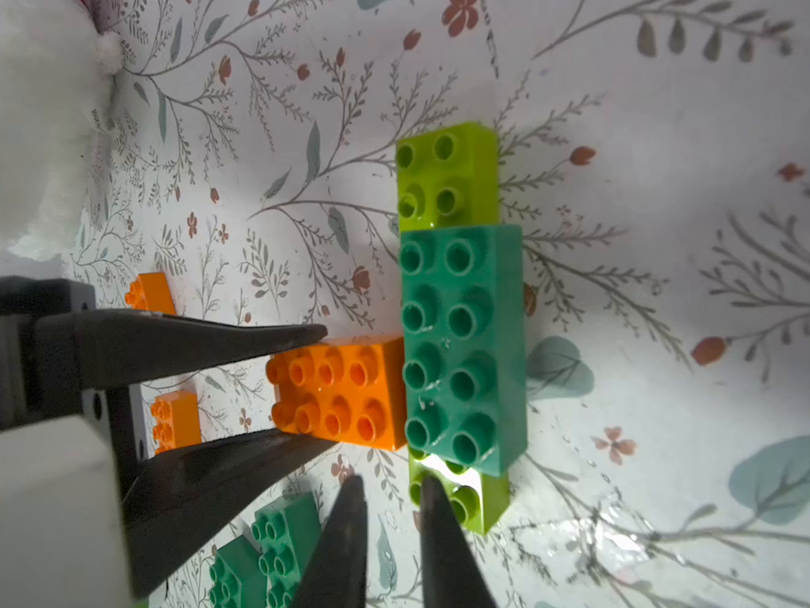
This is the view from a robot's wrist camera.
1. In a left-right mirrored copy of the photo, which side of the dark green lego brick @ 460,265 is the orange brick @ 337,381 on, left or right?
A) left
B) right
B
2. For an arm entering from the left edge of the camera's view, which of the orange brick @ 337,381 or the dark green lego brick @ 460,265 is first in line?
A) the orange brick
B) the dark green lego brick
A
